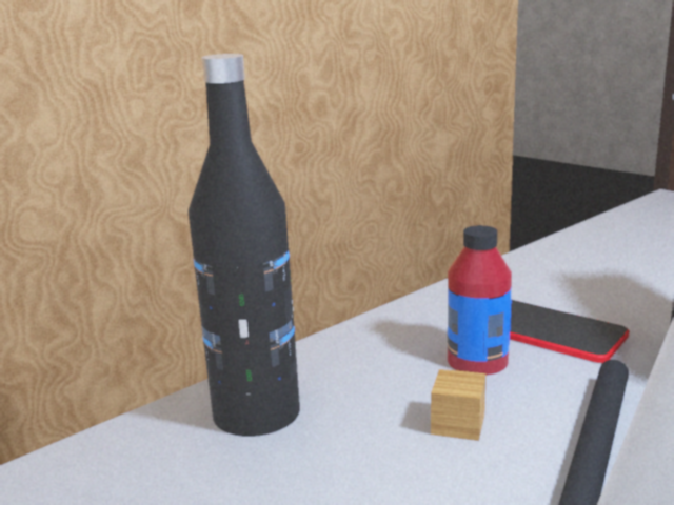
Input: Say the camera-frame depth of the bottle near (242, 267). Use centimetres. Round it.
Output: Depth: 58 cm.
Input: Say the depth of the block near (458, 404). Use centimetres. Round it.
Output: Depth: 61 cm.
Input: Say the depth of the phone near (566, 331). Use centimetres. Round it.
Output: Depth: 77 cm.
